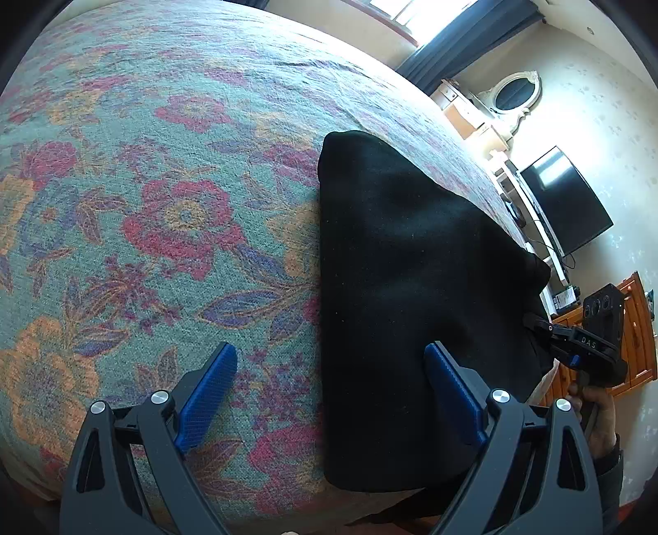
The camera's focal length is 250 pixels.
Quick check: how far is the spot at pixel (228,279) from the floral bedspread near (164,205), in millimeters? 67
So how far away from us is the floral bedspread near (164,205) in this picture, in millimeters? 133
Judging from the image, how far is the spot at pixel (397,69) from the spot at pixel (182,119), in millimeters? 3229
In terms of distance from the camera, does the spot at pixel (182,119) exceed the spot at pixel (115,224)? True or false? true
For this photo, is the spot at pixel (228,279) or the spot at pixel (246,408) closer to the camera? spot at pixel (246,408)
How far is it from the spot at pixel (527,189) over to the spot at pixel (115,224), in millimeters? 2440
